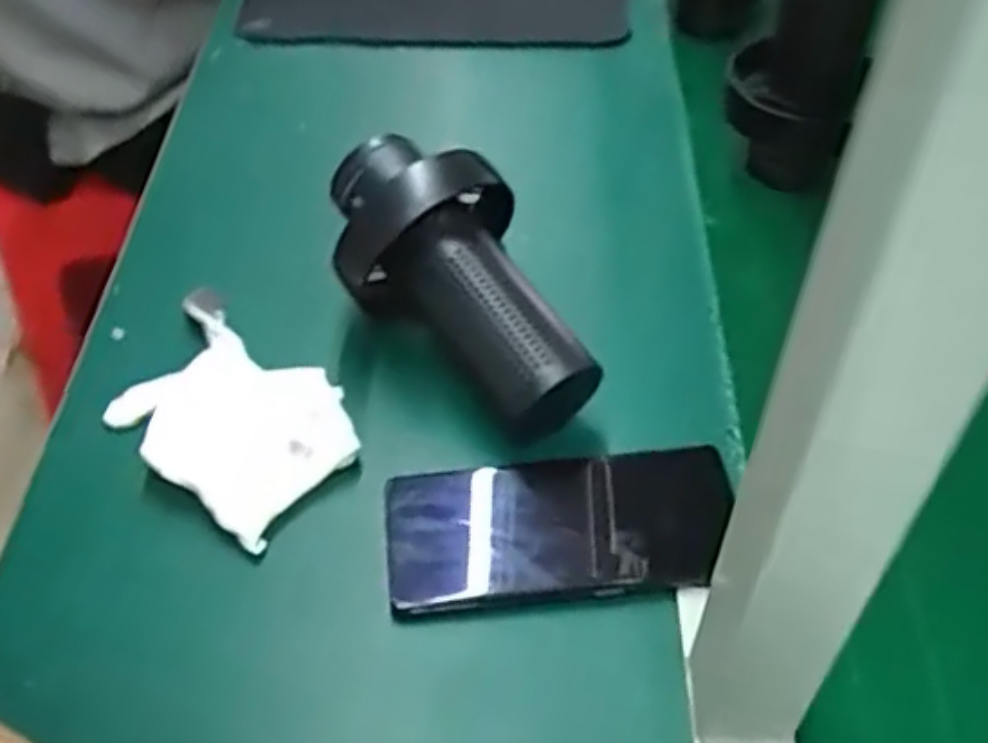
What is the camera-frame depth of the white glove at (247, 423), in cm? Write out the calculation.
Edges: (182, 301), (358, 453)
Actual size parallel to the image plane: about 11.7 cm
Size in pixels = sqrt((358 - 182)^2 + (453 - 301)^2) = 233 px
Focal length: about 1030 px
Distance from the camera = focal length * actual size / size in pixels = 1030 * 11.7 / 233 = 51.7 cm
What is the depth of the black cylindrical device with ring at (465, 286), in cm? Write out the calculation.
Edges: (345, 156), (588, 401)
Actual size parallel to the image plane: about 17.7 cm
Size in pixels = sqrt((588 - 345)^2 + (401 - 156)^2) = 345 px
Distance from the camera = focal length * actual size / size in pixels = 1030 * 17.7 / 345 = 52.8 cm
